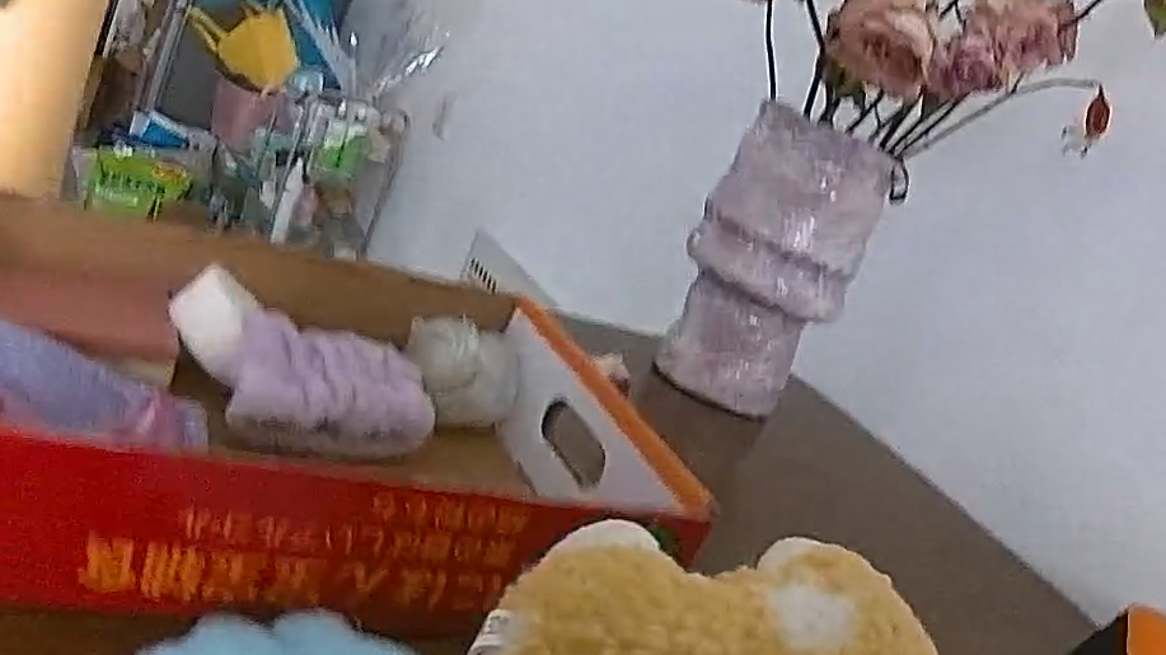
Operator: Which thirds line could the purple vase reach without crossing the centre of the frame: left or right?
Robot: right
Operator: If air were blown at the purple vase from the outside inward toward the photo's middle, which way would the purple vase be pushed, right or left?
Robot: left
